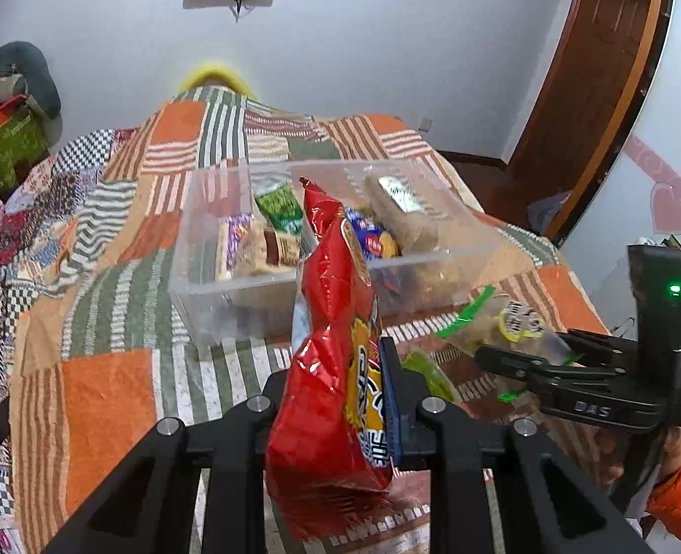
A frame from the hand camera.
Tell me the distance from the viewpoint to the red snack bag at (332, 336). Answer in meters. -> About 0.080 m
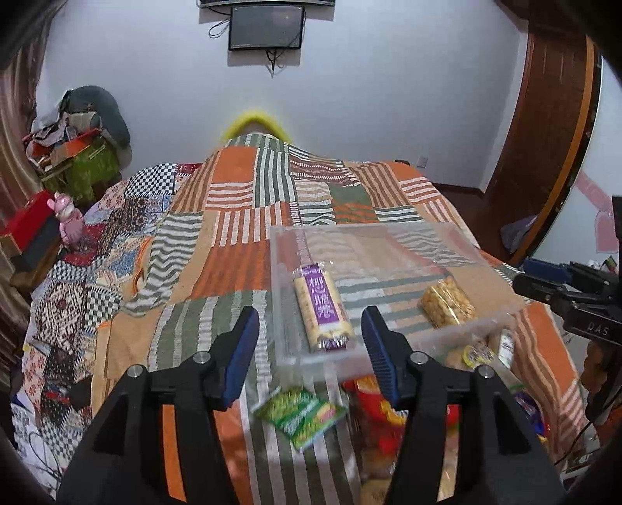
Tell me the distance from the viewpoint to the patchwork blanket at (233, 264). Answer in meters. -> About 0.391 m
